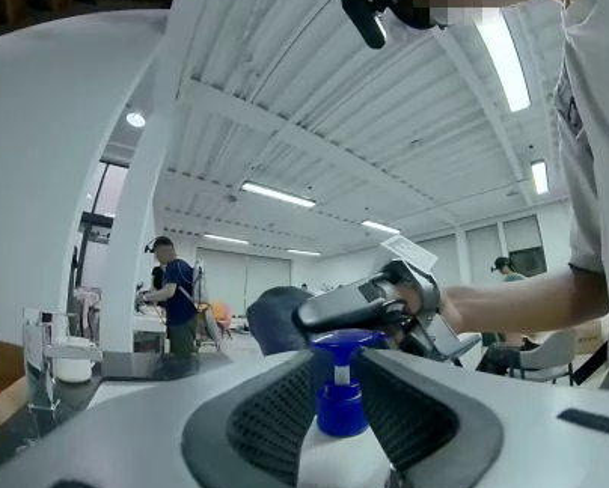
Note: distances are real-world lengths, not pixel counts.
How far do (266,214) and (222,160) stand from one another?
1.58m

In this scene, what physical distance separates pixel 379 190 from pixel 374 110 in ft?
5.57

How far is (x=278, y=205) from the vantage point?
13.461 ft

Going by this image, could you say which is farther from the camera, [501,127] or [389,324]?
[501,127]

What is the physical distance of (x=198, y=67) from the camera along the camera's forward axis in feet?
5.21

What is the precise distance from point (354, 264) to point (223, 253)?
273.6 centimetres

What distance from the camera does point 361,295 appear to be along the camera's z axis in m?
0.19

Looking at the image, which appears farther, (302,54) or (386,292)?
(302,54)

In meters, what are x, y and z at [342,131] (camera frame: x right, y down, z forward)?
(0.404, -1.255, 2.332)

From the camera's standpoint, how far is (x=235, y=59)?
1.53 metres

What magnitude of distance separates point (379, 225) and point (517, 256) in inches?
109.18

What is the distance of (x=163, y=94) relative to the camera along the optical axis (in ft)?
5.18

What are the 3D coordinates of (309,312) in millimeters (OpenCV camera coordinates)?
(4, 55, 178)

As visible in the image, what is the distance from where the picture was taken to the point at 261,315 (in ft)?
0.63

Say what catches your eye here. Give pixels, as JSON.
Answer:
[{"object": "soap dispenser", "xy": [342, 467]}]

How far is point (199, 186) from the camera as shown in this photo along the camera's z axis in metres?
3.44

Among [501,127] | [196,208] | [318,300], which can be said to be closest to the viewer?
[318,300]

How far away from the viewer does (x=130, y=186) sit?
161.1 cm
